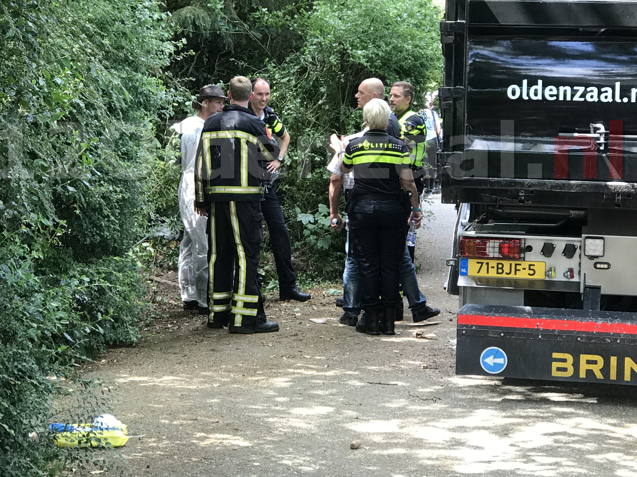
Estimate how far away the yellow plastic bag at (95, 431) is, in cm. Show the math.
Opposite edges: (49, 431), (127, 429)
True size ≈ 36.3 cm
Size in the image = sqrt((127 - 49)^2 + (431 - 429)^2) = 78 px
Focal length ≈ 900 px
Depth = focal length * true size / size in the image = 900 * 36.3 / 78 = 418.8 cm
